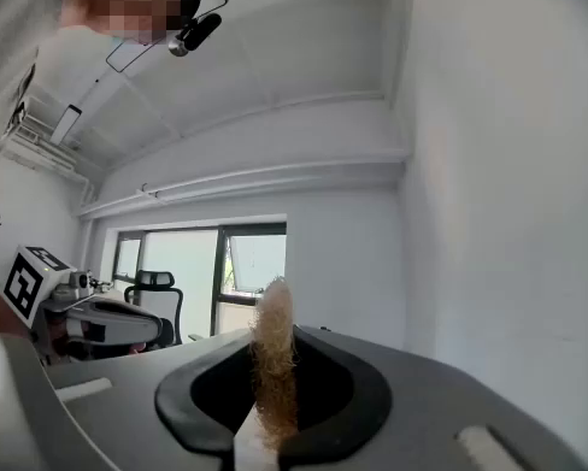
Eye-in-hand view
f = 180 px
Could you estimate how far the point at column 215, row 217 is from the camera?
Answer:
Roughly 1.942 m from the viewpoint.
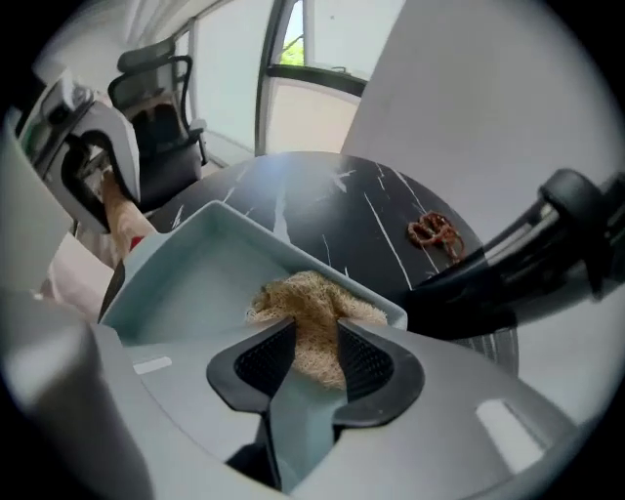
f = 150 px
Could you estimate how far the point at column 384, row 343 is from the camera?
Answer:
Roughly 0.063 m from the viewpoint.
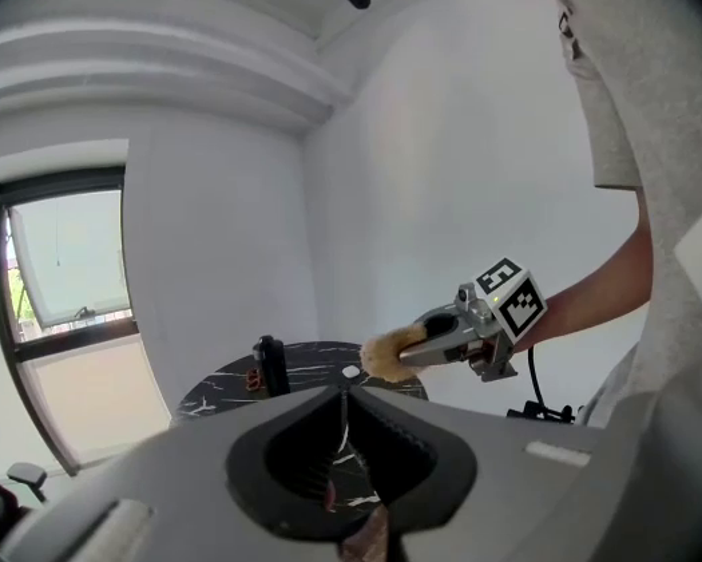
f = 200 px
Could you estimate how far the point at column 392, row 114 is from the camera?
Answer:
Roughly 0.821 m from the viewpoint.
